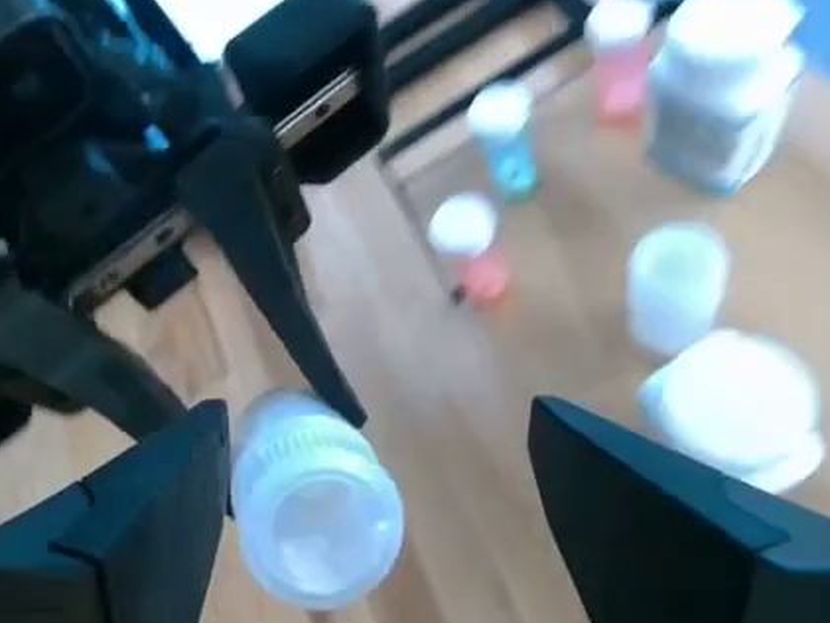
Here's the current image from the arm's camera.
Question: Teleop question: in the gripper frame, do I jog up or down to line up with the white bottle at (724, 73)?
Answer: up

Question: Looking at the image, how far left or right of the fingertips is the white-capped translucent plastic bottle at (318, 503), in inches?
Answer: left: 0.5 in

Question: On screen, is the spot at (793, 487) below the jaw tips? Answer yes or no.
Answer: yes

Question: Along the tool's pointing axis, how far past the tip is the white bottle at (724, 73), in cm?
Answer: around 16.3 cm

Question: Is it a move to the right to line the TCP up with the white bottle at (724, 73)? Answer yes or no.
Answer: yes

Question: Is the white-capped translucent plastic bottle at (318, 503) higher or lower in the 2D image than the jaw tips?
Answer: lower

